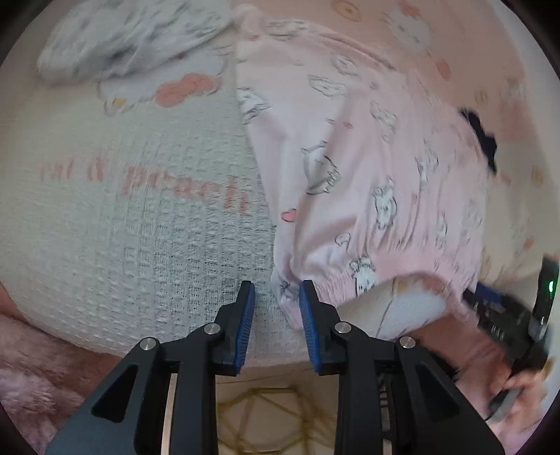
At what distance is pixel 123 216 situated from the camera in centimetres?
11.6

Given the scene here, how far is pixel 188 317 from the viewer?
0.118 meters

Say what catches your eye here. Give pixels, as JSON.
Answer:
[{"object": "pink garment", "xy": [368, 182]}]

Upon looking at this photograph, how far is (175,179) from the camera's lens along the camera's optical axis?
0.132 metres

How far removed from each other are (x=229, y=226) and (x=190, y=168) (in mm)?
49

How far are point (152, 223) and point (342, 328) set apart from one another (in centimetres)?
12.3

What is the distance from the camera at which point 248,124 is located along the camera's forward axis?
155 millimetres

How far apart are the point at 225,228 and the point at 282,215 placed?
3.9 cm

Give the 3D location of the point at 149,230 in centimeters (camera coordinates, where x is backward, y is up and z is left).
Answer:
(-12.1, 0.2, 8.1)

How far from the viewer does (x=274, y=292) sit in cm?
13.3

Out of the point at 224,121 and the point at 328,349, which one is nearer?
the point at 328,349

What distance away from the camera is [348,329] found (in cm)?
7.3

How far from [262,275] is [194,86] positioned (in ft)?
0.555

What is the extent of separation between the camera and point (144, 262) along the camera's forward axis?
0.116 meters

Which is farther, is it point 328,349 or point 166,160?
point 166,160

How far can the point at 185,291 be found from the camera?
121 millimetres

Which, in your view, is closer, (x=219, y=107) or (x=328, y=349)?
(x=328, y=349)

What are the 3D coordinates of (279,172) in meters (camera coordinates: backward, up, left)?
(-0.151, 0.043, -0.002)
